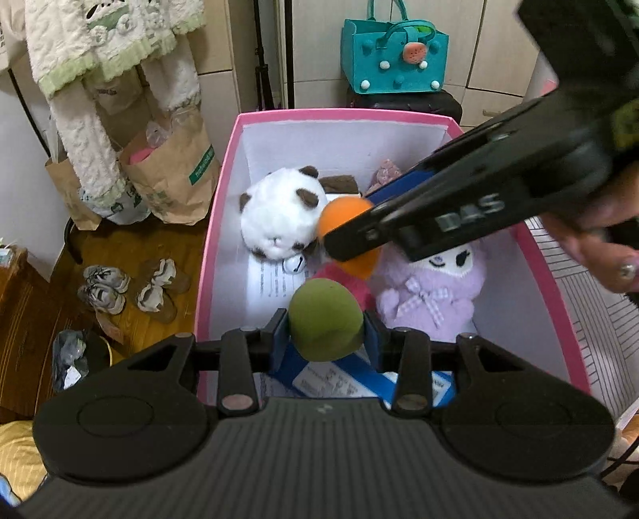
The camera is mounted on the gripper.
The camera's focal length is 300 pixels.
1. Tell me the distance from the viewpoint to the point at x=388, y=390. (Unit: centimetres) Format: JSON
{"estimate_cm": 17.7}
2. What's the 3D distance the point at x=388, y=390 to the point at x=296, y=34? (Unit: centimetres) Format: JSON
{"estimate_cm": 90.6}
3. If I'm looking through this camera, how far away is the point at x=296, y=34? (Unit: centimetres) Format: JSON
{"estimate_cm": 71.4}
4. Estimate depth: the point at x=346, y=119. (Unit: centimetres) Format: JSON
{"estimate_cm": 24.5}
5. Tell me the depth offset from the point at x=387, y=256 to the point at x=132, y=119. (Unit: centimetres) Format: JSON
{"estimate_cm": 68.4}
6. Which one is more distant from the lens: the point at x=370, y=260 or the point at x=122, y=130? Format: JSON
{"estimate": "point at x=122, y=130"}
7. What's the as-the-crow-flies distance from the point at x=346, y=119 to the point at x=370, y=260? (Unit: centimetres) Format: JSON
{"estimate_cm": 14.6}
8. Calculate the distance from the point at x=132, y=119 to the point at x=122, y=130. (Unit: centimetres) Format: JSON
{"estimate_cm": 6.2}
